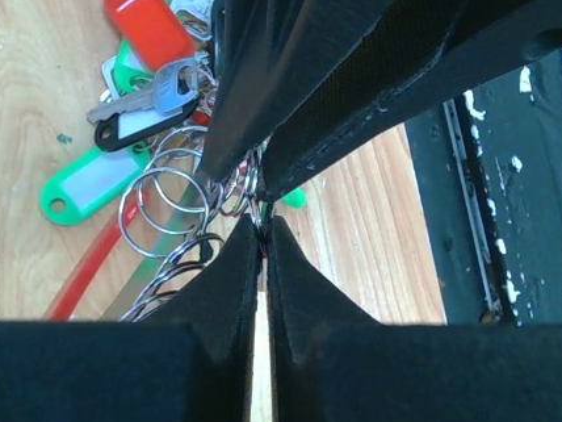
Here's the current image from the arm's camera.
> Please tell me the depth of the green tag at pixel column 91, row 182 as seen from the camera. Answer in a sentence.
I'd estimate 23.2 centimetres.
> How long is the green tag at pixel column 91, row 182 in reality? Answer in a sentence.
It's about 4.7 centimetres long.
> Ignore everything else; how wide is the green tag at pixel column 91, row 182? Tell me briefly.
2.2 centimetres
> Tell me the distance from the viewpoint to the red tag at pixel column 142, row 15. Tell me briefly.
24.2 centimetres.
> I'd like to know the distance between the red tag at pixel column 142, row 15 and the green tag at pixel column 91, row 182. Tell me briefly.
roughly 7.4 centimetres
